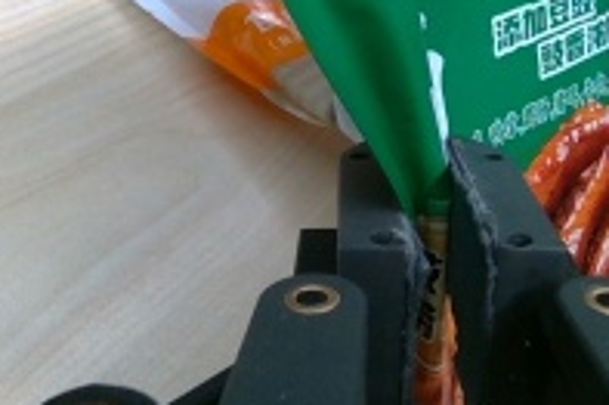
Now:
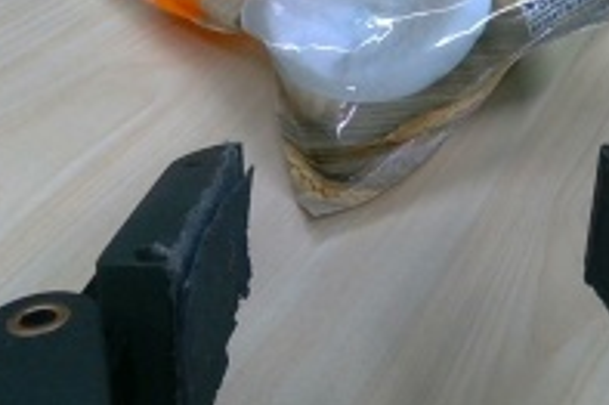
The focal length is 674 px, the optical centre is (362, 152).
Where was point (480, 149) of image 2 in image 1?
hidden
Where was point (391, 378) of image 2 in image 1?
out of view
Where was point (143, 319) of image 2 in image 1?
on the gripper
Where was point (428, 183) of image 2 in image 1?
hidden
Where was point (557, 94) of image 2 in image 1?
out of view
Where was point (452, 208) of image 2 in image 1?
hidden
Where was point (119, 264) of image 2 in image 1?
on the gripper
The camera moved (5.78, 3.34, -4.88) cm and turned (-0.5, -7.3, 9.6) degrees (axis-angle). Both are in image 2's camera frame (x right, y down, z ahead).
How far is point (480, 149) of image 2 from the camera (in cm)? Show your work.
In image 1: hidden, so can't triangulate
Depth by eye ~ 24.4 cm
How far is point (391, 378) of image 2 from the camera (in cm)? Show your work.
In image 1: out of view, so can't triangulate
Depth by eye ~ 18.2 cm
